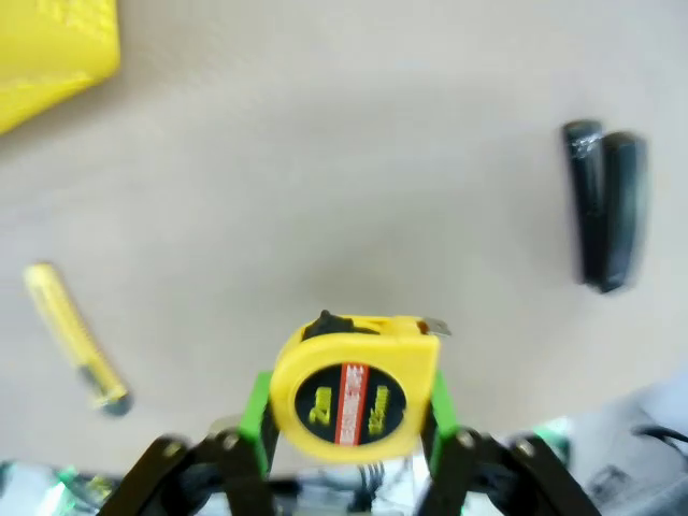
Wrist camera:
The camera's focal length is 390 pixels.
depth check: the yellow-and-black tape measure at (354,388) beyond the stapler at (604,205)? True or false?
false
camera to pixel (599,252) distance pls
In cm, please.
The estimated depth of pixel (599,252) from the camera is 22.4 centimeters.
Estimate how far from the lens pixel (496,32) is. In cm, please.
The distance between the lens and pixel (496,32) is 19.9 centimeters.
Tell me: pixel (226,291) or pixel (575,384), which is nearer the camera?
For pixel (226,291) versus pixel (575,384), closer to the camera is pixel (226,291).
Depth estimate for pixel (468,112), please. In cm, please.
Seen from the camera, pixel (468,112) lies at a depth of 21.7 centimeters.
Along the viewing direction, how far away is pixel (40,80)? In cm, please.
The camera sees pixel (40,80) at a depth of 12.7 centimeters.
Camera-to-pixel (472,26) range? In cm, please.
As far as I can tell, pixel (472,26) is 19.7 centimeters from the camera.
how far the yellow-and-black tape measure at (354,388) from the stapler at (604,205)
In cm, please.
The 3D distance between the yellow-and-black tape measure at (354,388) and the stapler at (604,205) comes to 19.5 centimeters.
